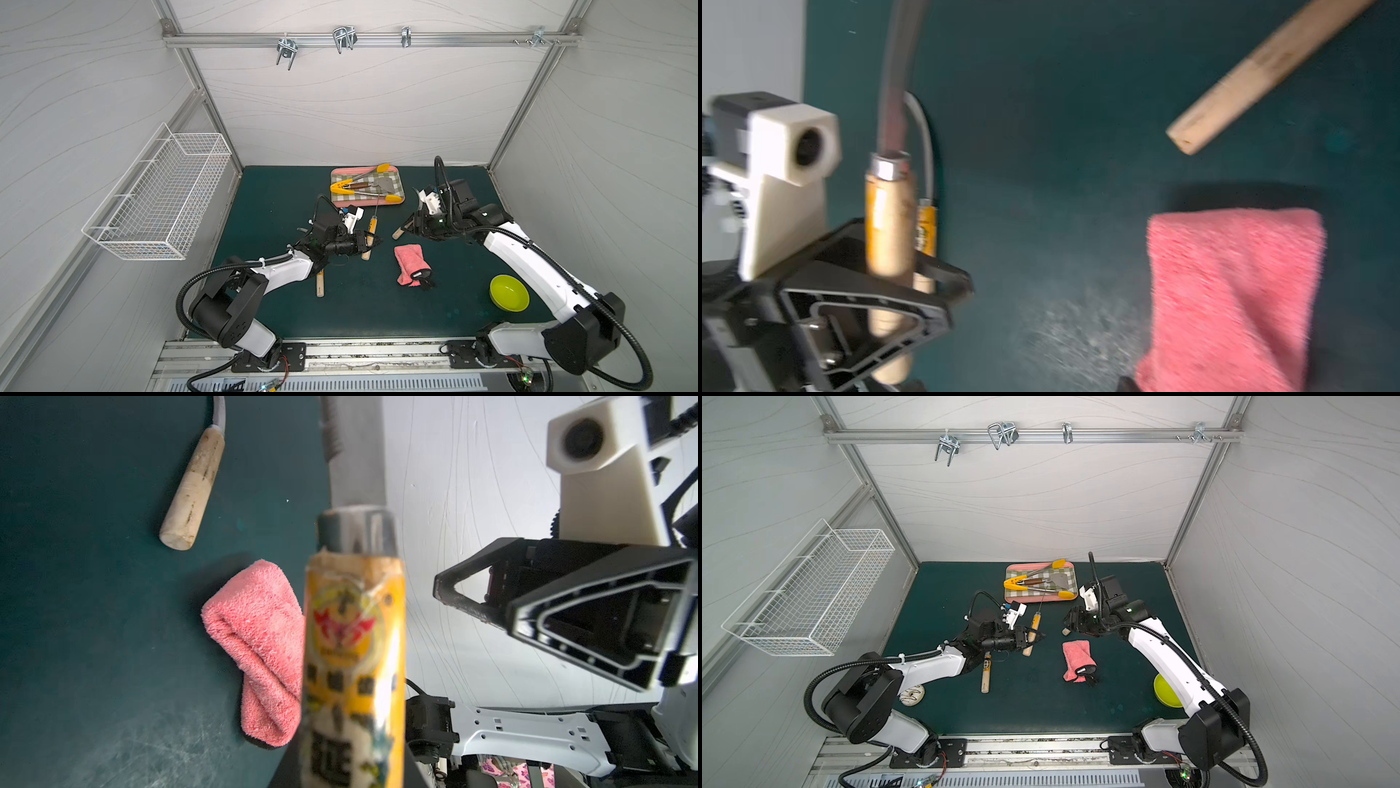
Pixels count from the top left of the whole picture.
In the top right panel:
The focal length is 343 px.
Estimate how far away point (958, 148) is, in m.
0.402
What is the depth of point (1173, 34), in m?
0.268
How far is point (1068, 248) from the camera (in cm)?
31.9
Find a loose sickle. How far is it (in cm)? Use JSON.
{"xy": [1275, 61], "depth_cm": 21.6}
